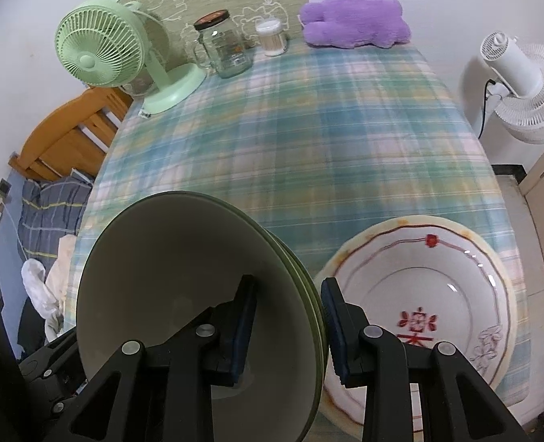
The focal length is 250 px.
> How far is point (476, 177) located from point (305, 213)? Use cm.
Estimated: 22.8 cm.
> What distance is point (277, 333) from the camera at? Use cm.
Roughly 11.3 cm.
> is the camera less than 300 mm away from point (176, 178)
No.
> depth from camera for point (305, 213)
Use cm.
Roughly 27.7 cm.
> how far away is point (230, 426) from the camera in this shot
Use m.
The depth is 0.098 m.
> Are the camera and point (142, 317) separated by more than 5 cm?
Yes.
